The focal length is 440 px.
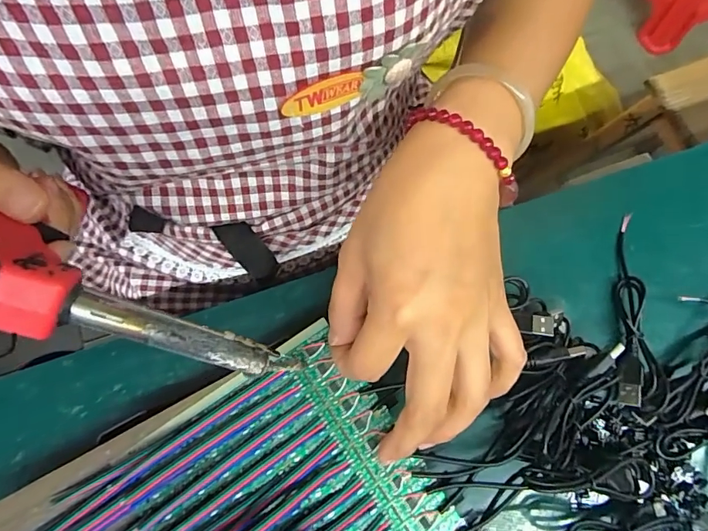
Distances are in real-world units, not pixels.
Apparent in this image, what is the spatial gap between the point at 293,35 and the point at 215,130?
0.06 m

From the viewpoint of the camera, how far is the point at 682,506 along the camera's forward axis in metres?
0.25

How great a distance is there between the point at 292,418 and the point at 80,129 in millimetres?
169

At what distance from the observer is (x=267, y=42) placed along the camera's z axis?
7.19 inches

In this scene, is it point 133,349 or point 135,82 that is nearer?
point 135,82

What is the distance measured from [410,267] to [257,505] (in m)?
0.15

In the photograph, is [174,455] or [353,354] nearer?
[353,354]

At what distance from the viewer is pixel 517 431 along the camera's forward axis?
0.870 ft

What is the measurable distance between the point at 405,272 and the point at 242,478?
0.14m

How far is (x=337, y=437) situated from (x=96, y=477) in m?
0.12

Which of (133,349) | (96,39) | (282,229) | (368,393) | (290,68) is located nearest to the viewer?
(96,39)

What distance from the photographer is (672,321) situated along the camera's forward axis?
288 millimetres

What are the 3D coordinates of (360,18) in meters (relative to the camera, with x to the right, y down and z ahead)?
(0.003, -0.100, 0.181)

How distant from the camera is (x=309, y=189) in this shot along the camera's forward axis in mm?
303

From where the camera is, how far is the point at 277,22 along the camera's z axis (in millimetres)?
178

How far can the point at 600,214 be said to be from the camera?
0.30 meters

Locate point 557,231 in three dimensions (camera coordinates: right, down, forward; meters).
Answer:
(0.142, -0.023, 0.296)

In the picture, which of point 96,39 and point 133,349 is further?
point 133,349

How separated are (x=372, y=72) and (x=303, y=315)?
5.93 inches

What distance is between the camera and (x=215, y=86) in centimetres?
19.1

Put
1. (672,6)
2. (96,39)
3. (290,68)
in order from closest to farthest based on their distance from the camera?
(96,39) → (290,68) → (672,6)

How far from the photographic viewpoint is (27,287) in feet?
0.58

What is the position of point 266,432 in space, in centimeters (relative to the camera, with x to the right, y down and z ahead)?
(-4.6, 8.9, 23.7)
